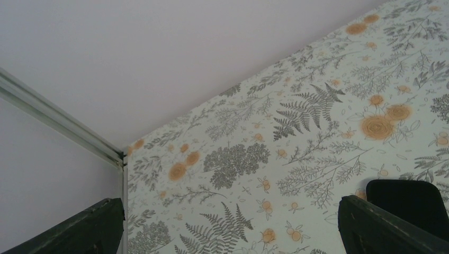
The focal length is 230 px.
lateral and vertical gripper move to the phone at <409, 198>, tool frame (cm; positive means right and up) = (22.2, -12.7)
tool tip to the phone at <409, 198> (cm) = 29.5
